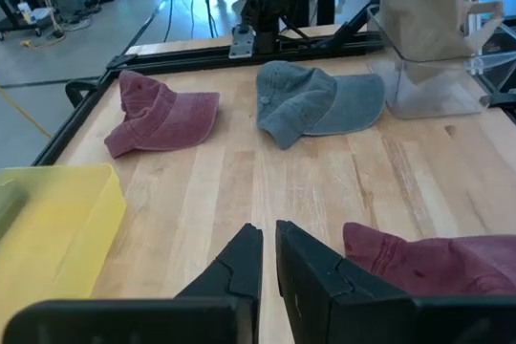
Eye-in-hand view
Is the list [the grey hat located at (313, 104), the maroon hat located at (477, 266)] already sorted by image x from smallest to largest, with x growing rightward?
yes

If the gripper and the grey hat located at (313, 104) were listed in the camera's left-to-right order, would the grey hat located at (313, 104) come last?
yes

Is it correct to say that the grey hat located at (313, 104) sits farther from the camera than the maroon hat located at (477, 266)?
yes

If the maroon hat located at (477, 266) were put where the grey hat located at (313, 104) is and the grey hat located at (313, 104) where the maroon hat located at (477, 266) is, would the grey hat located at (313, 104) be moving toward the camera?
yes

